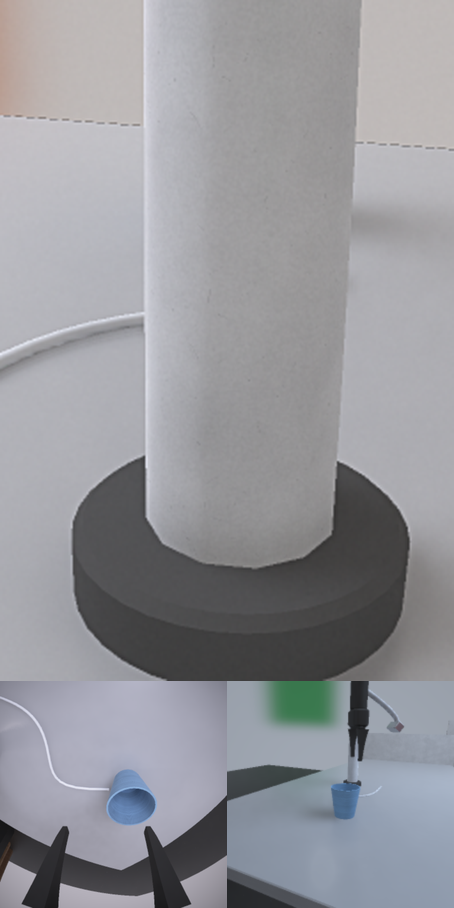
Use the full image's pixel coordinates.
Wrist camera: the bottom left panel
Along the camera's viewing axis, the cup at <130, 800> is 11.0 inches out.
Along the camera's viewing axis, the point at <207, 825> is 61.8 inches out.
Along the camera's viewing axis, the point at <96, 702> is 7.4 inches out.
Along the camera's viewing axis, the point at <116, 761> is 10.1 inches out.
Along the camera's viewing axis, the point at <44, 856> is 83.1 inches out.
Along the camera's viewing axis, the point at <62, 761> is 10.0 inches out.
